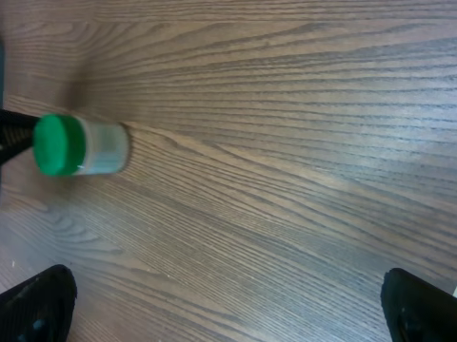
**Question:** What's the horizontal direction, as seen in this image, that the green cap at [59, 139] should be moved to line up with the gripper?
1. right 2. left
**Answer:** 1

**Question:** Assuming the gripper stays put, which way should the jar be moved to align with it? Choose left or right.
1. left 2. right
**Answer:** 2

